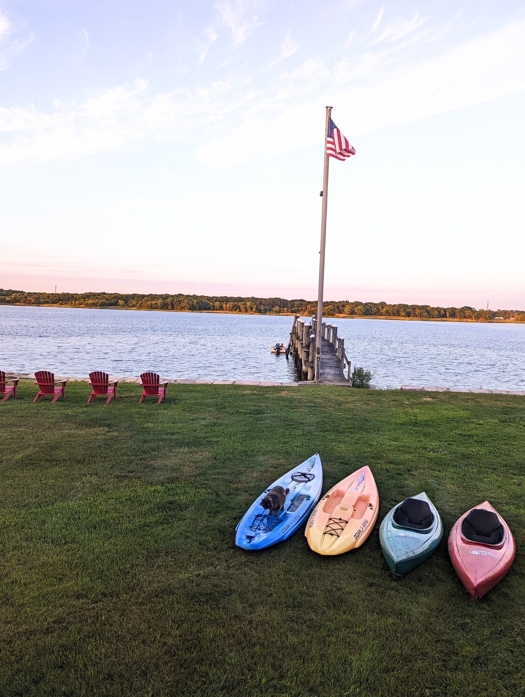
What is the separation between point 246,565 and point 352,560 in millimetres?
1217

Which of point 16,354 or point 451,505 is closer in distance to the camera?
point 451,505

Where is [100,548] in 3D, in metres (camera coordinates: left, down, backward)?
(1.85, 2.30, -5.16)

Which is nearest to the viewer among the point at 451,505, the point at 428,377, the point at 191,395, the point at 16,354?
the point at 451,505

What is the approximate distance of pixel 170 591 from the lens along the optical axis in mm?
4494

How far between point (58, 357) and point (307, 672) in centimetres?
3238

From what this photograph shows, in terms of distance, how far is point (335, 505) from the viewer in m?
6.00

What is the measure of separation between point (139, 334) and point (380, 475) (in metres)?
57.1

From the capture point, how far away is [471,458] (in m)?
8.34

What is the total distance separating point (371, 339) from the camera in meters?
73.5

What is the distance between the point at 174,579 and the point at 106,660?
3.53ft

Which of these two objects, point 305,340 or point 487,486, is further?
point 305,340

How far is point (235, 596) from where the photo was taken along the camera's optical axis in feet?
14.6

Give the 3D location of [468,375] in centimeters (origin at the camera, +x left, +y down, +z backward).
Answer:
(-1355, 183, -2954)

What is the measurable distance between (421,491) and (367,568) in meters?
2.27

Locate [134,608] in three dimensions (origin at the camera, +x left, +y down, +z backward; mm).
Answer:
(1200, 2453, -4245)

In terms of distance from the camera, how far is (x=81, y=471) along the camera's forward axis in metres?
7.38

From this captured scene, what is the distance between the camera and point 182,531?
5.58m

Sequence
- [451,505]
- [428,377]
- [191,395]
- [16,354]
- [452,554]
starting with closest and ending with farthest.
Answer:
[452,554] < [451,505] < [191,395] < [428,377] < [16,354]

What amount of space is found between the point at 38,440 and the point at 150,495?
3.69 meters

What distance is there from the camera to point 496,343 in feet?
238

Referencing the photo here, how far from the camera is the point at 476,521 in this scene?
5310 mm
